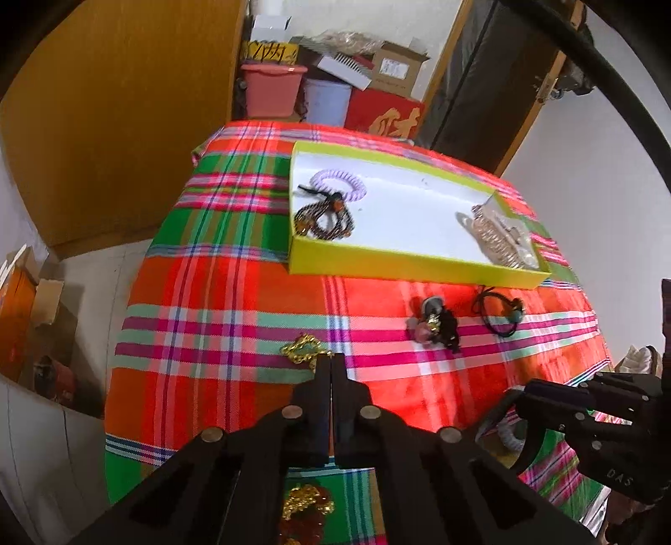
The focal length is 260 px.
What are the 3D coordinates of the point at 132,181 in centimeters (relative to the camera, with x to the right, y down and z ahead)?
(-58.4, -32.6, 53.2)

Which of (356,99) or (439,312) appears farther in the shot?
(356,99)

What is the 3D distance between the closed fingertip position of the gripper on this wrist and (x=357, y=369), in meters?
0.025

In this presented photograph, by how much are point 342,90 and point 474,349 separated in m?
0.987

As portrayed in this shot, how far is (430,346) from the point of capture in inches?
6.57

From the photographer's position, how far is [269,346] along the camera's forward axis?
14.3 centimetres

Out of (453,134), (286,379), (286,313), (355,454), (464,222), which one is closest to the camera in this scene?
(355,454)

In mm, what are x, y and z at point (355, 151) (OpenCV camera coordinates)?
(25, -153, 249)

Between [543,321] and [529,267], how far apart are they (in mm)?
68

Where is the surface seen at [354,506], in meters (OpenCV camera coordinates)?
(0.012, 0.113, 0.101)

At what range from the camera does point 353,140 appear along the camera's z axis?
33.4cm

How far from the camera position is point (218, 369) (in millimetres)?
128

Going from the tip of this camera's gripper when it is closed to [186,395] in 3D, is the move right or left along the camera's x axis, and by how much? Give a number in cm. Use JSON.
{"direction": "left", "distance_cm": 7.8}

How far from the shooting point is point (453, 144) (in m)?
1.635

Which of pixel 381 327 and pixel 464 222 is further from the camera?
pixel 464 222

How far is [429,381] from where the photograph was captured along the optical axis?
0.152 meters

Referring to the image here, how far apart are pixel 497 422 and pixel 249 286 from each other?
0.184 metres

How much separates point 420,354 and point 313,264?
0.307 feet

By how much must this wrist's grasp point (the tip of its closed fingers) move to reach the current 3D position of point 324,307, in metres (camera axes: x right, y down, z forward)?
(-0.005, -0.025, 0.035)

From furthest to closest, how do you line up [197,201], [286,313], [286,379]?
[197,201], [286,313], [286,379]

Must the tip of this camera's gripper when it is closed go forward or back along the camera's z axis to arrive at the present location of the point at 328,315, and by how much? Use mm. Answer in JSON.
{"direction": "forward", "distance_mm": 32}

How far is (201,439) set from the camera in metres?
0.061

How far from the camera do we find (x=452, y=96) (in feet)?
4.114

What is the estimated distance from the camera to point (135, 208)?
2.010ft

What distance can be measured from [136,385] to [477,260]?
0.302m

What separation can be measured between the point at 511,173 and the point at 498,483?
2244mm

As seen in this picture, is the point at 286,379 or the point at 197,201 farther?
the point at 197,201
